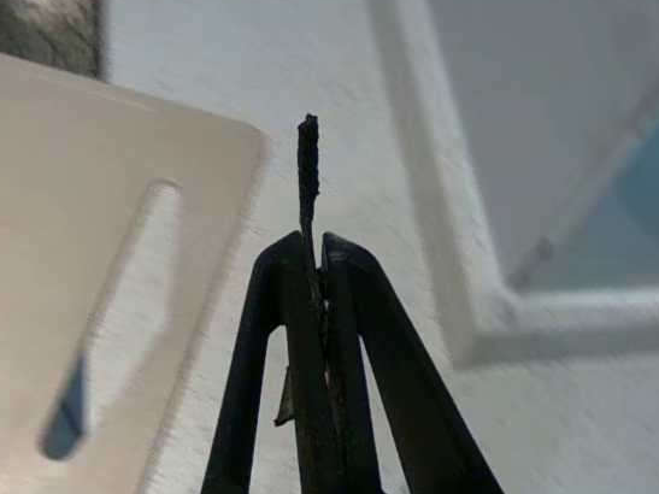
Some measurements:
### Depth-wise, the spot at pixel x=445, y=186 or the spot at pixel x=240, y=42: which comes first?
The spot at pixel x=445, y=186.

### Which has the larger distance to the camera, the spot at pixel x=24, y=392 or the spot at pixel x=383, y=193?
The spot at pixel x=383, y=193.

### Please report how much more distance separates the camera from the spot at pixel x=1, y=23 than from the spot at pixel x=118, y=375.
Approx. 37.7 cm.

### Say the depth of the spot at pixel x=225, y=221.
Approx. 43.6 cm.

